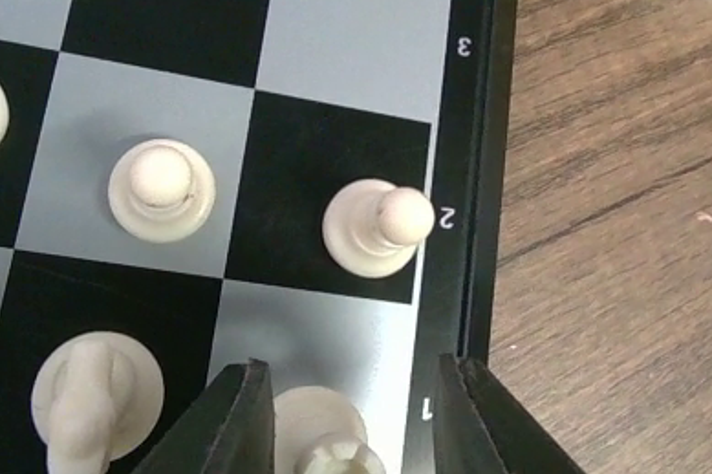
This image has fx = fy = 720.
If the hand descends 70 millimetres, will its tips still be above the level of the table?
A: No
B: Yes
A
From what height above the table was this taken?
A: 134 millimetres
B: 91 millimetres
A
